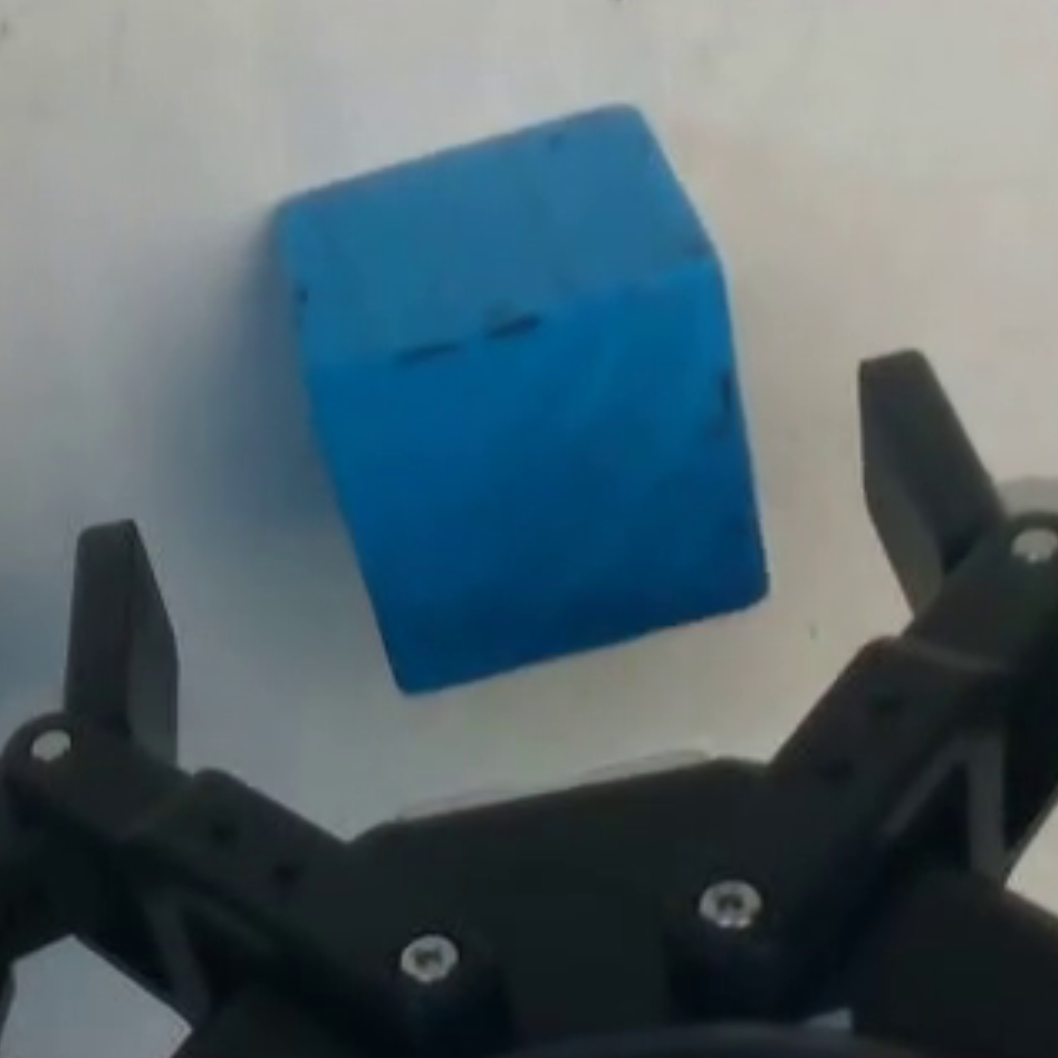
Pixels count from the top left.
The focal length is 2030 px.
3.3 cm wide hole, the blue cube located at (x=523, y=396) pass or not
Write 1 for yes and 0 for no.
0
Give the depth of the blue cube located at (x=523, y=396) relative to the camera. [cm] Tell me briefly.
The blue cube located at (x=523, y=396) sits about 24 cm away.
